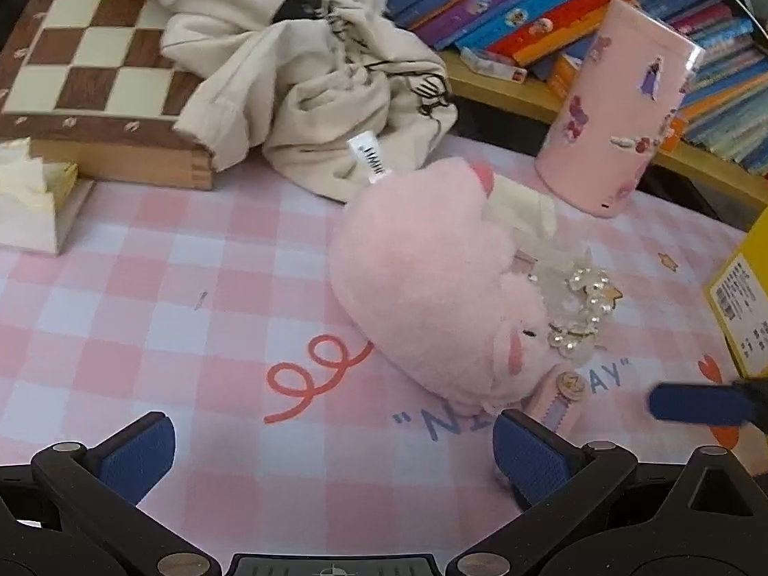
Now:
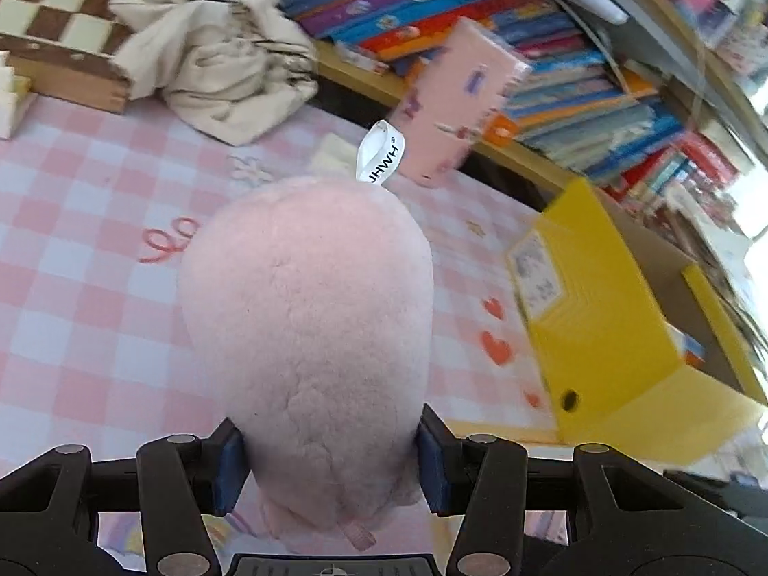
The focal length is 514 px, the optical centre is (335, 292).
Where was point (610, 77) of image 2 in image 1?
[760, 47]
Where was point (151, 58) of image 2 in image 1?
[232, 111]
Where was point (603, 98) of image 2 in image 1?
[759, 73]
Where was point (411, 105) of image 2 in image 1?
[576, 119]
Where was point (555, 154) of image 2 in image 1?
[717, 146]
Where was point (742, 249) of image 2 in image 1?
out of view
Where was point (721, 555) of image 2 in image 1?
on the gripper
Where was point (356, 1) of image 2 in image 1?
out of view
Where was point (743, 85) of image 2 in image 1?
out of view
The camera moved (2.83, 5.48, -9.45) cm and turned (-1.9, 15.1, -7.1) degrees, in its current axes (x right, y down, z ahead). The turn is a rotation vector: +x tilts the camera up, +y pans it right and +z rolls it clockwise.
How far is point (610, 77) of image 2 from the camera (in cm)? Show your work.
Match in image 1: (760, 47)
Lens distortion: too large to triangulate
Depth ~ 59.4 cm
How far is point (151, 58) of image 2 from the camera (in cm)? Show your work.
Match in image 1: (232, 111)
Lens distortion: too large to triangulate
Depth ~ 29.3 cm
